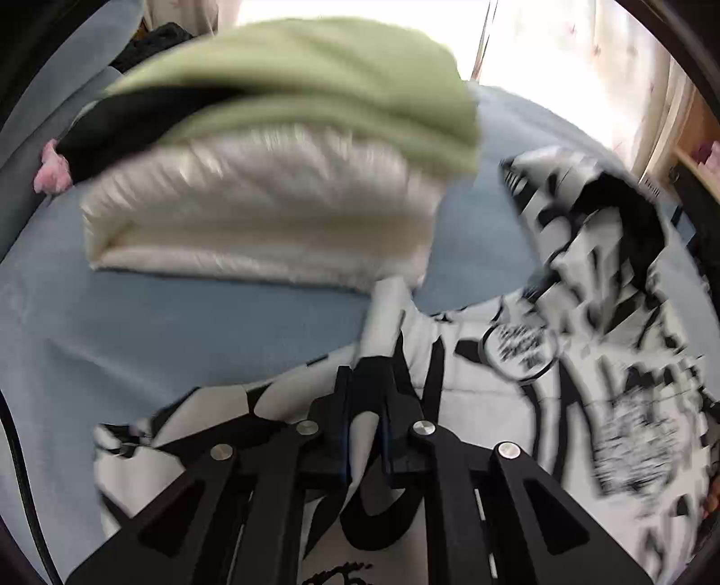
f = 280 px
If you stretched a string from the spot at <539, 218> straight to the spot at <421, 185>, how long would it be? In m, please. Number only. 0.155
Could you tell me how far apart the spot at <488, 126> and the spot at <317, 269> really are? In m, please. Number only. 0.408
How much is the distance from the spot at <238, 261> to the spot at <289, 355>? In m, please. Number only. 0.069
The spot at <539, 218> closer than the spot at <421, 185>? No
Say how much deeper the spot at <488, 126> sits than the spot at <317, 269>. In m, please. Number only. 0.186
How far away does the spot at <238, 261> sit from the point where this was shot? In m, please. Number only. 0.160
